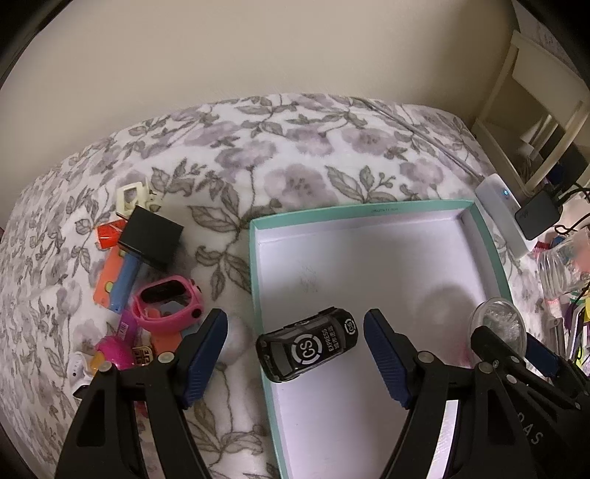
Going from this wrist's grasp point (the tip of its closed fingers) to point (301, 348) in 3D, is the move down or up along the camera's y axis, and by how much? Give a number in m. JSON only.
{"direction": "down", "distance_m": 0.018}

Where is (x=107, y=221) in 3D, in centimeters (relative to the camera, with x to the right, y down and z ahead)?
(-23.1, -3.8, 20.8)

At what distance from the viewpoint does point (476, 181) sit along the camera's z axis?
232mm

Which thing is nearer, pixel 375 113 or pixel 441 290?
pixel 441 290

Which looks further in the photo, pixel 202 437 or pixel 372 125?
pixel 372 125

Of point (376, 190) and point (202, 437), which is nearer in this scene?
point (202, 437)

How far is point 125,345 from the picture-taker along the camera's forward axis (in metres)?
0.13

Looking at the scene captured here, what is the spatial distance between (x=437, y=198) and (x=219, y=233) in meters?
0.24

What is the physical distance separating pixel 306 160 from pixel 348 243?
0.11 metres

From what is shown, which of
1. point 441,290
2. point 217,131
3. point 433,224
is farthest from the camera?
point 217,131

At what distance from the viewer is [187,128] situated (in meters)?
0.27

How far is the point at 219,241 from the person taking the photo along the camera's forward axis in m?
0.20

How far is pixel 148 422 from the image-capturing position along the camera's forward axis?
0.12m

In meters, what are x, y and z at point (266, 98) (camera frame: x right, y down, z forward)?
(-0.044, -0.243, 0.293)

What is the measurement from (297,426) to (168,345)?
0.11 m

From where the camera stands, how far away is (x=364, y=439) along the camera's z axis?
0.407ft

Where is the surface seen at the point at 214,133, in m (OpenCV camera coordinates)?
(-0.105, -0.158, 0.258)

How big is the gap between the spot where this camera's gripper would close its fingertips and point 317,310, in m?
0.04

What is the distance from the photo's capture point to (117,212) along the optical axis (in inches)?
6.97

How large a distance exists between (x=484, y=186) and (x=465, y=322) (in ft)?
0.59

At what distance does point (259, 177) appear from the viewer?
224 mm

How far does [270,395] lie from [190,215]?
176 mm

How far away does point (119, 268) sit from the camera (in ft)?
0.54

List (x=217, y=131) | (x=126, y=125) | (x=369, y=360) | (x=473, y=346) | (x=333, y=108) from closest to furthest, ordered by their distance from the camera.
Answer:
(x=473, y=346), (x=369, y=360), (x=217, y=131), (x=333, y=108), (x=126, y=125)

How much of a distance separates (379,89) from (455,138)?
0.16 metres

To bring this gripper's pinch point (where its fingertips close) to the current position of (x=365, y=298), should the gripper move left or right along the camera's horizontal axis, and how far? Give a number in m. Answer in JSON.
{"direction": "right", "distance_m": 0.057}

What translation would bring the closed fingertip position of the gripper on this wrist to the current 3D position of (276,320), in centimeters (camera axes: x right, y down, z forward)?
(-1.3, 1.6, 3.5)
